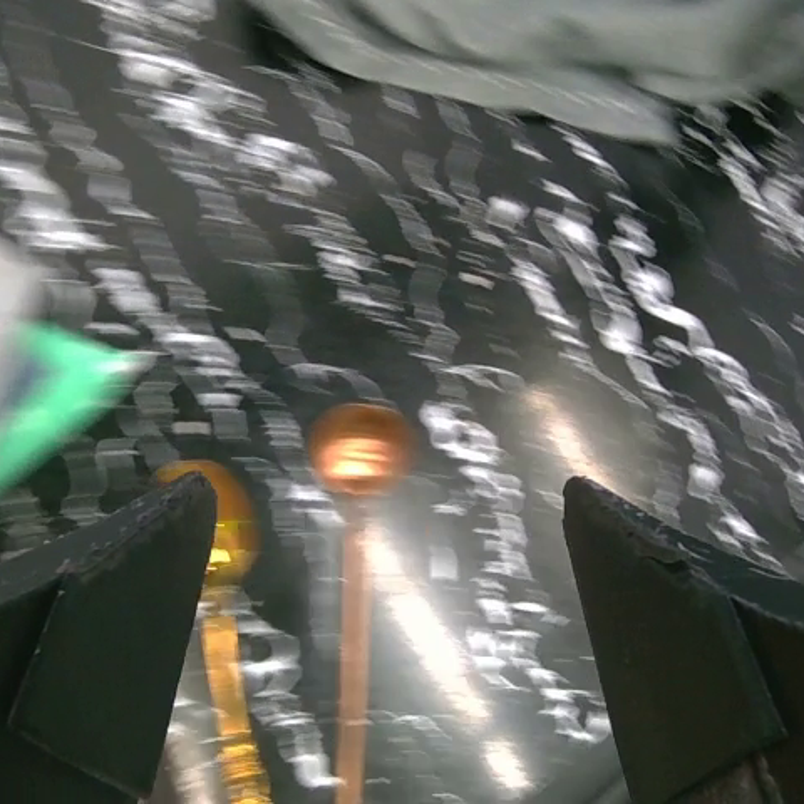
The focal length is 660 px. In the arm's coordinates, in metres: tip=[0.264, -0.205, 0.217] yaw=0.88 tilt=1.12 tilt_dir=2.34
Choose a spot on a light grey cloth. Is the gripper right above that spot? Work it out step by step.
Light grey cloth: at (602, 66)
Where the gripper would land: (305, 536)
Offset right in the image ≈ 0.191 m
Offset up in the image ≈ 0.329 m
Image right, in the arm's axes = (cos(yaw), sin(yaw)) = (cos(0.88), sin(0.88)) = (0.637, 0.771)
Image up, in the arm's axes = (-sin(yaw), cos(yaw)) = (-0.771, 0.637)
Move = offset right * image right + offset up * image up = 0.191 * (0.637, 0.771) + 0.329 * (-0.771, 0.637) = (-0.132, 0.357) m
Target = tip + move = (0.264, -0.205) + (-0.132, 0.357) = (0.132, 0.152) m
Distance to move = sqrt((-0.132)^2 + 0.357^2) = 0.381 m
Lined up (within 0.02 m)? 0.381 >= 0.02, so no
